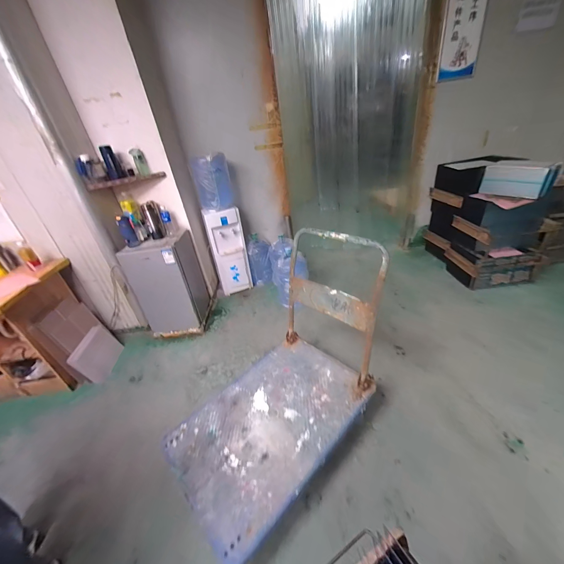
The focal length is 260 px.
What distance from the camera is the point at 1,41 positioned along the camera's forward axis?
1.213 metres

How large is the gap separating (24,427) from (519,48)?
382.1 centimetres

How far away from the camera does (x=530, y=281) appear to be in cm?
182.4

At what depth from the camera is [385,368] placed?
150.0cm

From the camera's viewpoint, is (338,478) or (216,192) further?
(216,192)

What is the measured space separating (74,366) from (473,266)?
2.558 m

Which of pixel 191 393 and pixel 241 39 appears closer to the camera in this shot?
pixel 191 393

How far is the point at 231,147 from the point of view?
1940 millimetres

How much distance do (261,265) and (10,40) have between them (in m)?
1.794

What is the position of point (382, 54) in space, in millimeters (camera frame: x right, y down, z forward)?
(701, -1583, 1798)

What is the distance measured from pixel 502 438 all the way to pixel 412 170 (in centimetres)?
192.8

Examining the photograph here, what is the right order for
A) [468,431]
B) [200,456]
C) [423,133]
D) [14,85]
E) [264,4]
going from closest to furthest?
[200,456] → [468,431] → [14,85] → [264,4] → [423,133]

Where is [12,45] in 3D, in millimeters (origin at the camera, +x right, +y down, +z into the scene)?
(-1298, -1140, 1245)

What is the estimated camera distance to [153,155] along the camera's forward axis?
1.629 meters

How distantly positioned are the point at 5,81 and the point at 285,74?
1.554 m

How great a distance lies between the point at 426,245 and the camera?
89.14 inches

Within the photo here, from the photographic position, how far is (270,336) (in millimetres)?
1811

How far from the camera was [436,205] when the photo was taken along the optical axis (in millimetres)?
2135

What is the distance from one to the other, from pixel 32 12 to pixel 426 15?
88.98 inches

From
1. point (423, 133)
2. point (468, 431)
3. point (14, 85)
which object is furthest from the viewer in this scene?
point (423, 133)

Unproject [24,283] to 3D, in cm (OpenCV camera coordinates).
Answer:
(-124.7, 0.7, 125.0)

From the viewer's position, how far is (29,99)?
4.313ft

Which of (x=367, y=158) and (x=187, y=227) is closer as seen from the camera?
(x=187, y=227)
